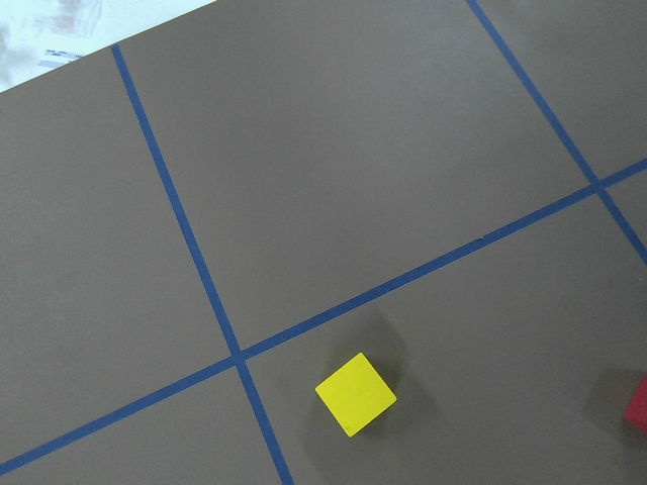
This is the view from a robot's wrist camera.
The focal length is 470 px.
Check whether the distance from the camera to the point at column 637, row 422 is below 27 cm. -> No.
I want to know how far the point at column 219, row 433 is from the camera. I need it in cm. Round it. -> I'd estimate 44 cm.
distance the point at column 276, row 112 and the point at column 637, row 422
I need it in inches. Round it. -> Straight line: 18 in.
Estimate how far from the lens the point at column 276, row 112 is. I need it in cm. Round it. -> Maybe 52 cm.
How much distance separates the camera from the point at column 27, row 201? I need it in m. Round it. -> Maybe 0.51 m.
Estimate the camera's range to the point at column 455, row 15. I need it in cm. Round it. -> It's roughly 54 cm from the lens.
